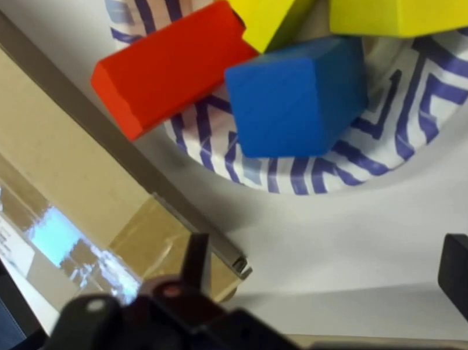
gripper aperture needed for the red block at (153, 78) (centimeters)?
I'd put it at 2.8cm.
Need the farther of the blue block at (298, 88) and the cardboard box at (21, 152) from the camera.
It would be the cardboard box.
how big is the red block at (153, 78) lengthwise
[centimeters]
Around 6.1cm, longest side.
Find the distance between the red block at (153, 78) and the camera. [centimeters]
15.4cm or so.
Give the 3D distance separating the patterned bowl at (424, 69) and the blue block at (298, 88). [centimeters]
roughly 5.3cm
